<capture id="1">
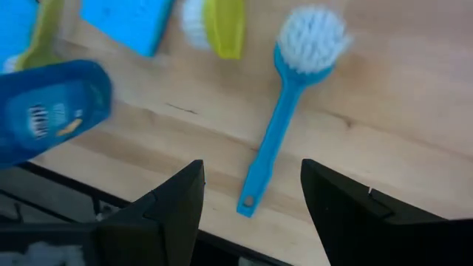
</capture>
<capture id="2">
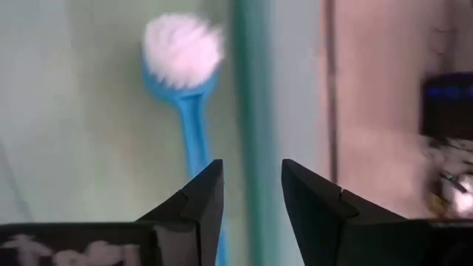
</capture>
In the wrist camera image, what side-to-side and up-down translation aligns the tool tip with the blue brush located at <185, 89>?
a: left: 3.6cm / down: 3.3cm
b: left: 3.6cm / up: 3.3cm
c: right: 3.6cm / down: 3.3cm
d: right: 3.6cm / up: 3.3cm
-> b
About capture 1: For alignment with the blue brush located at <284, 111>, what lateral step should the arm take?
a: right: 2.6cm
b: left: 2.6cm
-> a
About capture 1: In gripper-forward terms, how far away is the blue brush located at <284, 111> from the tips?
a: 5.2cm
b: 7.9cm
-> b
